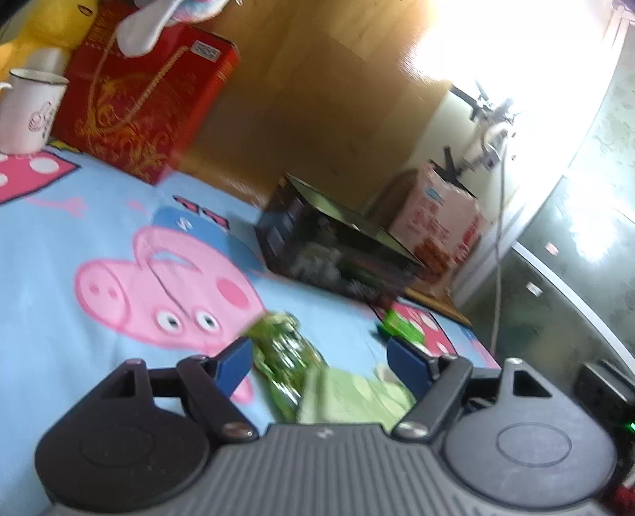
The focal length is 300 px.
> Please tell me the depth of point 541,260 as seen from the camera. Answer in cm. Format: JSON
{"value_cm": 60.4}
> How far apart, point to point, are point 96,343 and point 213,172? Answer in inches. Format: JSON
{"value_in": 14.8}
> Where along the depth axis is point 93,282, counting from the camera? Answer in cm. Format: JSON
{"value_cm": 14.6}
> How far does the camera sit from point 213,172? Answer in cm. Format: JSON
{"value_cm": 43.3}
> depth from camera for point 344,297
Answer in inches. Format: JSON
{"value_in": 14.3}
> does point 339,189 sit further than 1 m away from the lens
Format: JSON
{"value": false}
